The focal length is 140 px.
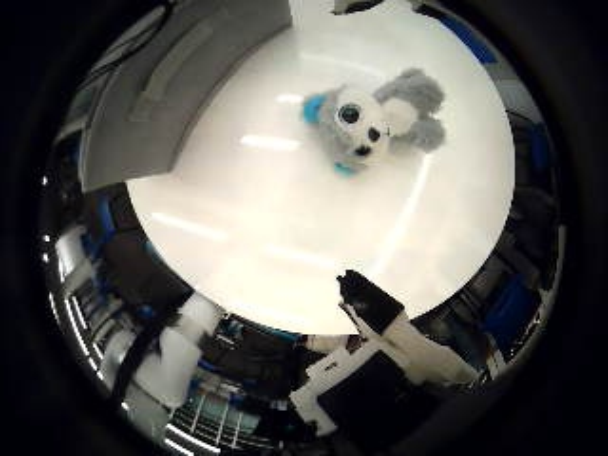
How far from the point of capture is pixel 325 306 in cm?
24.7

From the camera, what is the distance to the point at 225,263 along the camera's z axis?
0.234 meters

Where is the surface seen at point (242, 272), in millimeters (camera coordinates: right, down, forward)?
(-103, 84, 237)

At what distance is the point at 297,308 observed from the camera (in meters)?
0.255

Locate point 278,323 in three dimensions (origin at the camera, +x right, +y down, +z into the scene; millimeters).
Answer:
(-49, 220, 278)

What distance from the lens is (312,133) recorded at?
0.518 ft

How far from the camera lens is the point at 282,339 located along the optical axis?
1.353 ft

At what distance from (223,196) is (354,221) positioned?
0.625 feet

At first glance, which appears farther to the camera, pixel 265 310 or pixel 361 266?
pixel 265 310

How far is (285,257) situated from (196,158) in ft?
0.682

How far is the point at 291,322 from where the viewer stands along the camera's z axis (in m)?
0.271

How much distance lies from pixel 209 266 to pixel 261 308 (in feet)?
0.435

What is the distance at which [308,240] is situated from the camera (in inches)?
8.07

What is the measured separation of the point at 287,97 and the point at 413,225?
250 millimetres

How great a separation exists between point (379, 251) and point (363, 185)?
0.341ft

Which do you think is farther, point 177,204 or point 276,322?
point 276,322

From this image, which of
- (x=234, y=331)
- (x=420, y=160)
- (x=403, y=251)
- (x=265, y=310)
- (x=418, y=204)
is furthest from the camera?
(x=234, y=331)

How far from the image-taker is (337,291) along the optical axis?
0.762ft

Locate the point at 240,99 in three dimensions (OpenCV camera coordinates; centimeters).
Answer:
(-8.2, -17.1, 14.6)

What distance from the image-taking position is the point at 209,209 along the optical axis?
0.665 ft

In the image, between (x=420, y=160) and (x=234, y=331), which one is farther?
(x=234, y=331)

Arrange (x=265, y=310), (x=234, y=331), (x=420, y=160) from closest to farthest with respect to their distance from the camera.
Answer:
(x=420, y=160), (x=265, y=310), (x=234, y=331)

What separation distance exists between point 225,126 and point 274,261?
21.4 cm
